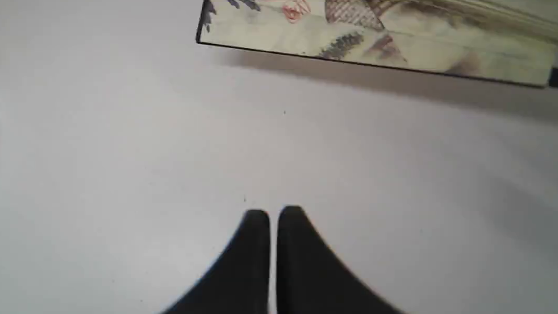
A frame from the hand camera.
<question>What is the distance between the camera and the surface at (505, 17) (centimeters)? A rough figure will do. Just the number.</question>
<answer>23</answer>
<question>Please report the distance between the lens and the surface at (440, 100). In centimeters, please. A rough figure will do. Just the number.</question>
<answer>30</answer>
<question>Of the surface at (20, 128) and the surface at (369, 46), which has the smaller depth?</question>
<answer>surface at (369, 46)</answer>
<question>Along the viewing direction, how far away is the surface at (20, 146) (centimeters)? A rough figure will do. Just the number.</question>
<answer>32</answer>
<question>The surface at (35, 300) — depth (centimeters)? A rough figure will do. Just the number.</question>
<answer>28</answer>
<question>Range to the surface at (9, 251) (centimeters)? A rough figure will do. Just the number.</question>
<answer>29</answer>
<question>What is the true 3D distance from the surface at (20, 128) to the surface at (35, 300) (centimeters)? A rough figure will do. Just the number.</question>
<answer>12</answer>
